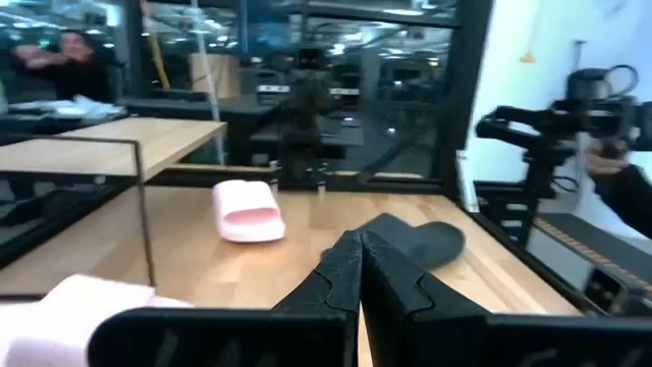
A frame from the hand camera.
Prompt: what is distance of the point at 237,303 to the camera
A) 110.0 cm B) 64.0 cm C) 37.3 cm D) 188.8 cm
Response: C

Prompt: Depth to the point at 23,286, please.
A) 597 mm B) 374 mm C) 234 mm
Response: B

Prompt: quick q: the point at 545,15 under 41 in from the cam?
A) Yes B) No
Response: B

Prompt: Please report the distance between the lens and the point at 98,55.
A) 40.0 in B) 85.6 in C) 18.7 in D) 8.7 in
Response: B

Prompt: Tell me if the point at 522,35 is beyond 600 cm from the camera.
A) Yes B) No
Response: B

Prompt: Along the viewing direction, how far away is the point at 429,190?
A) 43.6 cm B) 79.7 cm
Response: B

